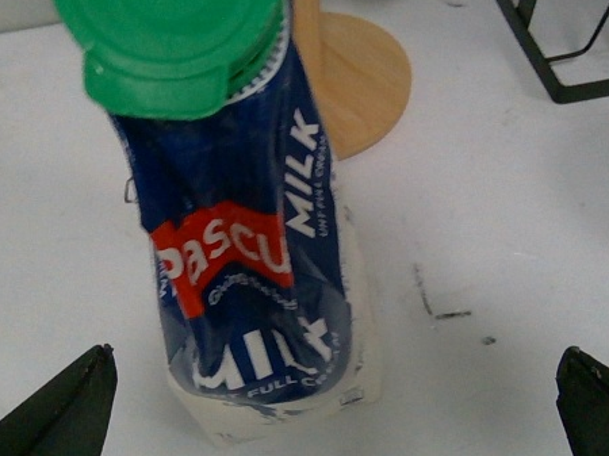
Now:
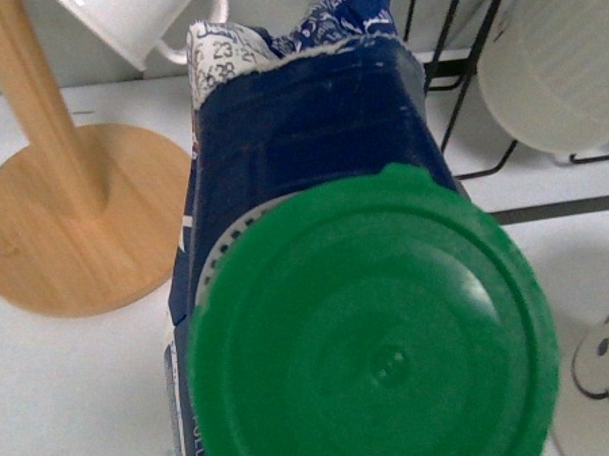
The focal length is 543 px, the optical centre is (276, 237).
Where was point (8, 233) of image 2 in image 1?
hidden
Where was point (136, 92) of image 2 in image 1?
out of view
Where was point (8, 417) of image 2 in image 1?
hidden
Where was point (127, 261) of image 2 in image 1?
[353, 117]
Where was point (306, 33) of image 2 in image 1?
moved
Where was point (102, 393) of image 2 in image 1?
hidden
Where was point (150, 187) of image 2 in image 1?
[361, 58]
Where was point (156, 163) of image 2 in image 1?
[361, 39]
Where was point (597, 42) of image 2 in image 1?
out of view
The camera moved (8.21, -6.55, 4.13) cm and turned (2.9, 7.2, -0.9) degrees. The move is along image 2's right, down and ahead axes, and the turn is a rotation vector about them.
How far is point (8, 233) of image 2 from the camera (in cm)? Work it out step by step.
Match in image 1: hidden, so can't triangulate
Estimated depth ≈ 28.4 cm
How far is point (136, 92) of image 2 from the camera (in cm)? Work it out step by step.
Match in image 1: out of view, so can't triangulate
Estimated depth ≈ 36.6 cm
